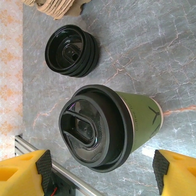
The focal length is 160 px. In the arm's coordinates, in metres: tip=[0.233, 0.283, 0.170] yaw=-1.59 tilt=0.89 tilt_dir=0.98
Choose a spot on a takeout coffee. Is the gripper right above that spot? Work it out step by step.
Takeout coffee: pixel (140, 118)
Going straight down, the gripper lands at: (189, 122)
Error right in the picture ≈ -0.019 m
Error up in the picture ≈ 0.012 m
Picture right, in the arm's axes = (cos(yaw), sin(yaw)) = (cos(-1.59), sin(-1.59)) = (-0.019, -1.000)
Picture up, in the arm's axes = (-sin(yaw), cos(yaw)) = (1.000, -0.019)
Move = error right × picture right + error up × picture up = -0.019 × (-0.019, -1.000) + 0.012 × (1.000, -0.019) = (0.012, 0.019) m
Target = tip + move = (0.233, 0.283) + (0.012, 0.019) = (0.245, 0.302) m
Length of the move = √(0.012² + 0.019²) = 0.022 m
Lined up (within 0.02 m)? 0.022 ≥ 0.02, so no
